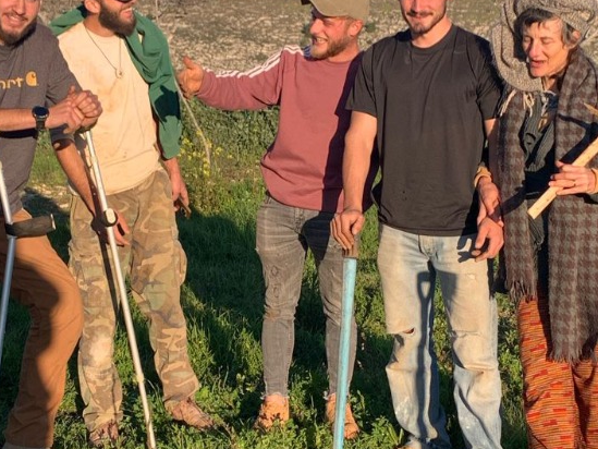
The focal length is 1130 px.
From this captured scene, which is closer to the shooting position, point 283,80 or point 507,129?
point 507,129

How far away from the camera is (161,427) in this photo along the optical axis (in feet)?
18.8

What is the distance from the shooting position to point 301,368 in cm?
679

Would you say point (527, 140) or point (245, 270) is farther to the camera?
point (245, 270)

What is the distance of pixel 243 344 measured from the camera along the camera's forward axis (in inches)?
281

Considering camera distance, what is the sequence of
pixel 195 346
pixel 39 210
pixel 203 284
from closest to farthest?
pixel 195 346 → pixel 203 284 → pixel 39 210

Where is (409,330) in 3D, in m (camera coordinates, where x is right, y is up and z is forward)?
(0.50, -0.49, 5.22)

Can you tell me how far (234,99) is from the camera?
5.75 m

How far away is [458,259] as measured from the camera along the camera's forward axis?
4989 mm

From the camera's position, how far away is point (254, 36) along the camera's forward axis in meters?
50.2

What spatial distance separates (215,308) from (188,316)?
0.28 m

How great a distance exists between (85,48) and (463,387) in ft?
7.89

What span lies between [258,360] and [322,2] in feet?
8.08

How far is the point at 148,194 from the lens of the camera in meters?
5.72

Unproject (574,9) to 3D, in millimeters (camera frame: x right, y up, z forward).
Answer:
(1062, 830, 4398)

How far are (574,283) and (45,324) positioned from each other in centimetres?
237

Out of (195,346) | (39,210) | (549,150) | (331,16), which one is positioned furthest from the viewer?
(39,210)

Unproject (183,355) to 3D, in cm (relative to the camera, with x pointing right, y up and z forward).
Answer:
(-60, -68, 587)

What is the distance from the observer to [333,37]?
18.0 feet

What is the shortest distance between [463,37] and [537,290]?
3.79ft

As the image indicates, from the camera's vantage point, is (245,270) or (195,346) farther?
(245,270)

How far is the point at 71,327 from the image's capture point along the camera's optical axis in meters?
5.26

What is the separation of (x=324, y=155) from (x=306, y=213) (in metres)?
0.31
